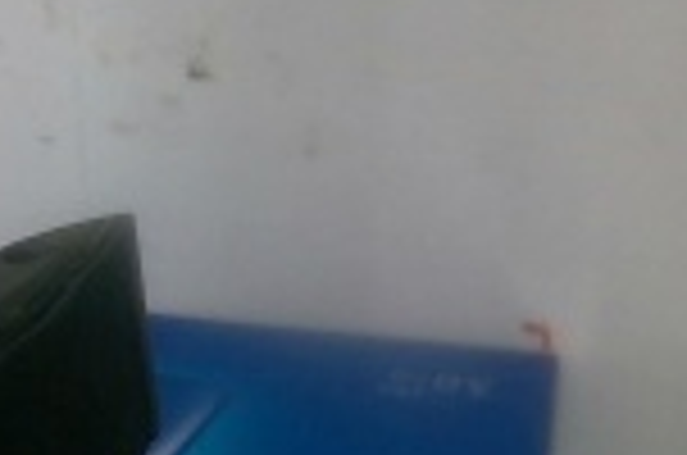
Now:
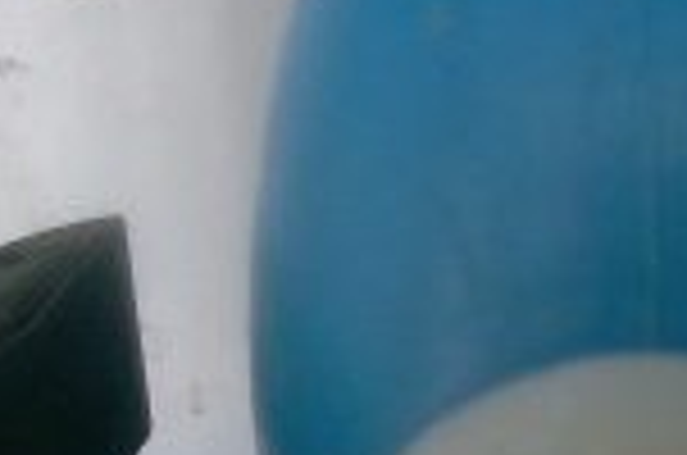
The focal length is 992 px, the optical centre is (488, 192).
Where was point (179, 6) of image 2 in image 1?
out of view
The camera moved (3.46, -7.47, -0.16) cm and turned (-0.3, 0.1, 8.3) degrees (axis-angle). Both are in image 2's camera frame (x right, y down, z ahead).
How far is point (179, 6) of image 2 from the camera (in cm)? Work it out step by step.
In image 1: out of view, so can't triangulate
Depth by eye ≈ 27.5 cm
